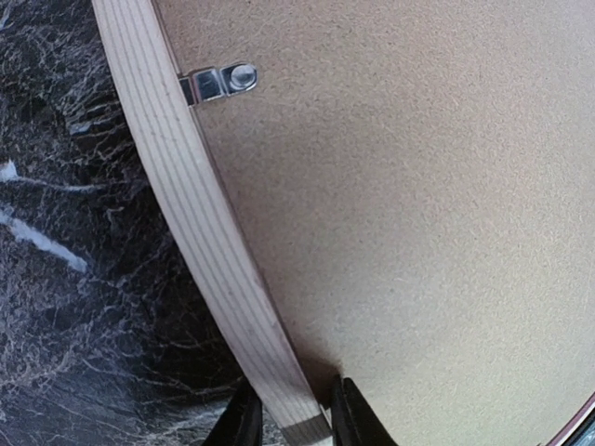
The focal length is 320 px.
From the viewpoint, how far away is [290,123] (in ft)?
0.274

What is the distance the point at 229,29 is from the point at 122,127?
4.1 centimetres

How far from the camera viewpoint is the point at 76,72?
7.3 centimetres

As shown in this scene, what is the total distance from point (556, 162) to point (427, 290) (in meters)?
0.084

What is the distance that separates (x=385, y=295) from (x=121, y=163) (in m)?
0.088

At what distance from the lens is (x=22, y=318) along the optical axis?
0.260ft

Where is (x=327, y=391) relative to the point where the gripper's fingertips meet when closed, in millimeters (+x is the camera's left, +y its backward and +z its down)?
(-11, -5, 2)

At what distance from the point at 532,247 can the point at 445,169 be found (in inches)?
2.25

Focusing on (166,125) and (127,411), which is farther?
(127,411)

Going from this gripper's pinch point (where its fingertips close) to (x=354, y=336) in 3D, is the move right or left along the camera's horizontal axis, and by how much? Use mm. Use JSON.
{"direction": "right", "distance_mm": 18}

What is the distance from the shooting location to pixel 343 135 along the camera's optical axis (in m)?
0.086

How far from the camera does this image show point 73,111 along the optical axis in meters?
0.075

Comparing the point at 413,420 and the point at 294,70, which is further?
the point at 413,420

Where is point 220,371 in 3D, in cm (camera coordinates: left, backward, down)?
(2.3, -9.7, 4.9)

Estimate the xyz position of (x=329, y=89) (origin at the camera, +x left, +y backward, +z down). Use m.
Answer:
(-0.011, -0.083, -0.038)

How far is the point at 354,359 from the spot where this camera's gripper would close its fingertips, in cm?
2.2

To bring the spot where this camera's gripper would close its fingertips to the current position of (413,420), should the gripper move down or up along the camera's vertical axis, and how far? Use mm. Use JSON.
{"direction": "down", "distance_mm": 26}

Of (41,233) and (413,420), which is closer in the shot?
(41,233)

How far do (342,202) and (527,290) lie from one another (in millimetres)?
93

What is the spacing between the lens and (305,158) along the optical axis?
3.36 inches

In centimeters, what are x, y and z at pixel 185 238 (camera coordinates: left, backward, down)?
(2.5, -7.3, 0.3)

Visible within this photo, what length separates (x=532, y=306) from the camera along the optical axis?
0.108 metres

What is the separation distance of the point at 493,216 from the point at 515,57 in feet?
0.213

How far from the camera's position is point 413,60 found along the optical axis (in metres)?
0.085

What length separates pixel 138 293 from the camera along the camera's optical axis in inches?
3.44
